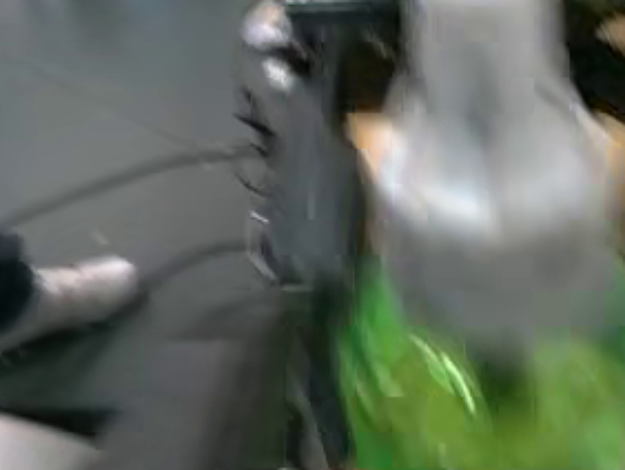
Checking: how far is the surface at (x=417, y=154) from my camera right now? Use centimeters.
9.7cm, roughly.

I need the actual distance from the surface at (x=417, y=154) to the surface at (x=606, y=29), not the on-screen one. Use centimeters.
My estimate is 6.6cm.

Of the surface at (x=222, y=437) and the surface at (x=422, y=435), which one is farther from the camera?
The more distant is the surface at (x=422, y=435).

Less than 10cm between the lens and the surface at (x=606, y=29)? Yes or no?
no

